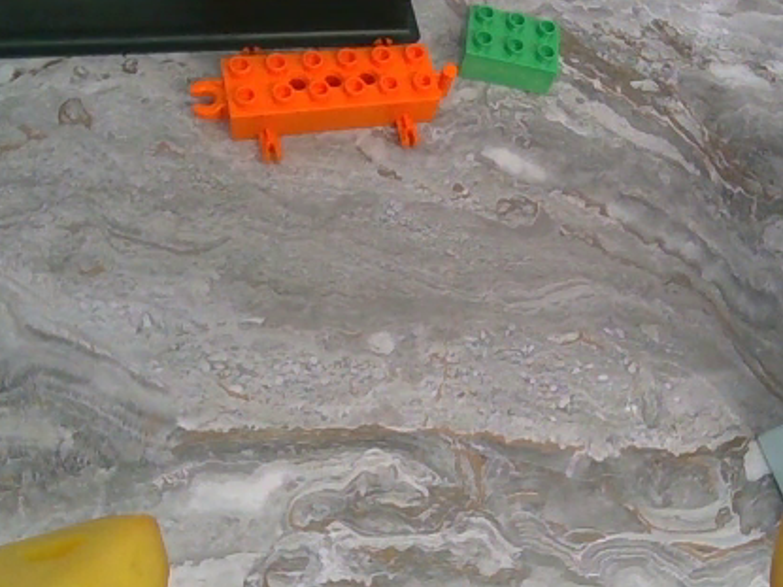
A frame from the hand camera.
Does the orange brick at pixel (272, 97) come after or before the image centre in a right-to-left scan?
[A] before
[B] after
B
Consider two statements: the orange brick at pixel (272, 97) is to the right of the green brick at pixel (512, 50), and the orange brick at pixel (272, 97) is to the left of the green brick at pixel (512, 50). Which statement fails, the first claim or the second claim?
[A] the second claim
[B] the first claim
B
